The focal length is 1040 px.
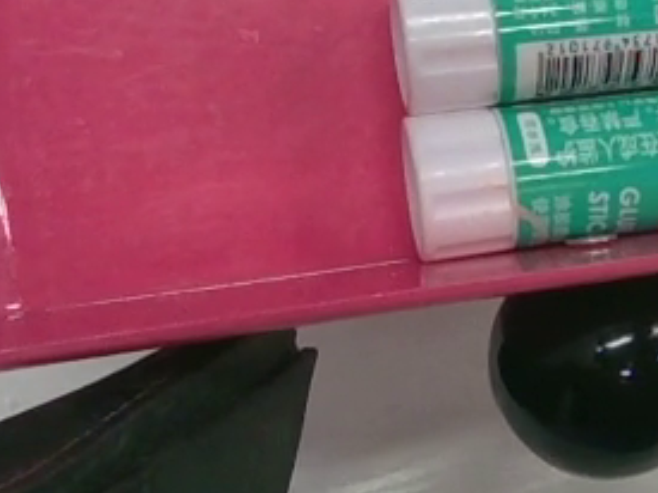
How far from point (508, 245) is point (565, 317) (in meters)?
0.014

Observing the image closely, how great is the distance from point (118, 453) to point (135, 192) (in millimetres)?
49

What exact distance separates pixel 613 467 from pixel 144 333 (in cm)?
5.9

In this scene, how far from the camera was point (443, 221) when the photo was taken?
5.20 inches

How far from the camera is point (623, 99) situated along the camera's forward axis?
13.5cm

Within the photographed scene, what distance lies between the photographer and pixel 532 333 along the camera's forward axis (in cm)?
12.7

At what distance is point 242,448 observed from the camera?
0.427 feet

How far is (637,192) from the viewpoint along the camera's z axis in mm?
131

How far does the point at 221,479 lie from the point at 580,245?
53mm

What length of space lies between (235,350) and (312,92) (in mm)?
36

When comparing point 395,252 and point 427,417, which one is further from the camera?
point 427,417

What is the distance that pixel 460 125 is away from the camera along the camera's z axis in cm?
13.4

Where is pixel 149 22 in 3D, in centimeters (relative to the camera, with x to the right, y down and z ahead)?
(-2.2, -2.9, 14.3)

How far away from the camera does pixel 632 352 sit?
122 mm

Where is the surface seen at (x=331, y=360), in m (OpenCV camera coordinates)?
(0.002, 0.025, 0.240)

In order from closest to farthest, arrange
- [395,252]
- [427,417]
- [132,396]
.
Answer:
[132,396]
[395,252]
[427,417]

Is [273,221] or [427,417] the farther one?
[427,417]

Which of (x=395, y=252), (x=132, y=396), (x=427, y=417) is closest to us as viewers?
(x=132, y=396)

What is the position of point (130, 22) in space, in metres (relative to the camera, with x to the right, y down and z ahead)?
(-0.025, -0.029, 0.143)

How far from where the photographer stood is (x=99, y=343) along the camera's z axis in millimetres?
113

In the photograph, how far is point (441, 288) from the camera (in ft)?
0.368
